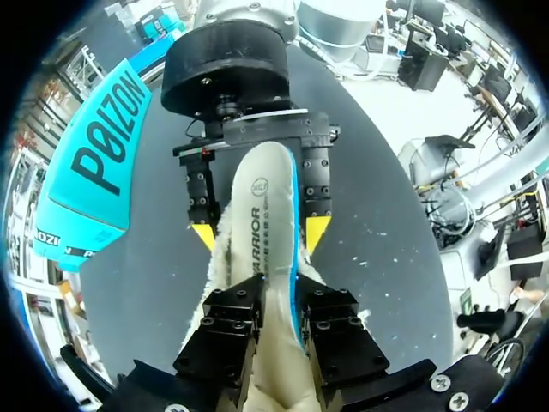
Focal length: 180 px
Compare the insole located at (261,233) with the spot at (417,128): which one is closer to the camera?
[A] the insole located at (261,233)
[B] the spot at (417,128)

[A]

Q: distance between the insole located at (261,233) and the spot at (327,163)?
[A] 123 mm
[B] 386 mm
[C] 69 mm
[D] 218 mm

[C]

What's the length of the vector from the spot at (144,93) to the spot at (214,63)?
[A] 649 mm
[B] 421 mm

[B]

From this vantage point, how far off is the spot at (327,163)?
[A] 85 mm
[B] 128 mm
[C] 194 mm
[D] 56 mm

[B]

Which is nearer to the camera, would you say: the spot at (369,180) or the spot at (432,206)?
[A] the spot at (369,180)
[B] the spot at (432,206)

[A]

Distance of the spot at (150,339) from camera < 320 mm?
[A] No
[B] Yes

[B]

